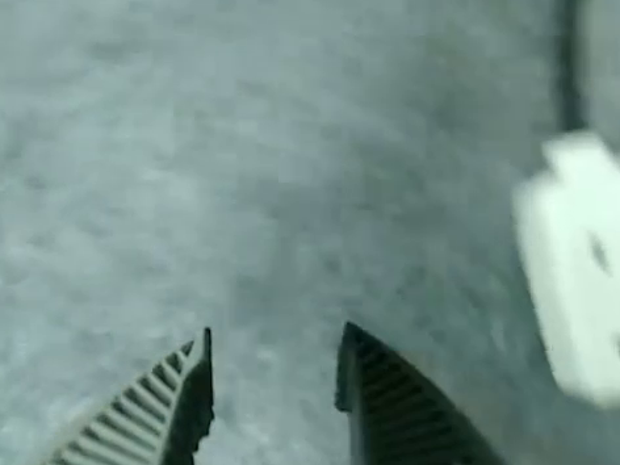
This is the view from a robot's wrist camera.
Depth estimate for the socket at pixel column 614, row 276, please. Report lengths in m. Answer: 0.119 meters
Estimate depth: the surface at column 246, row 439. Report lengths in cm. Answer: 13.8 centimeters
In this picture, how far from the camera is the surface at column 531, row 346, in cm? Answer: 13.6 centimeters
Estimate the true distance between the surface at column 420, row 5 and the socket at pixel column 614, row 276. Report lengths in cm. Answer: 6.6 centimeters
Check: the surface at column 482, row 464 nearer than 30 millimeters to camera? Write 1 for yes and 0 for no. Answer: 0
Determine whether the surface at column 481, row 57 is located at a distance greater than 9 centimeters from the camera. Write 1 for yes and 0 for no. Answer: 1
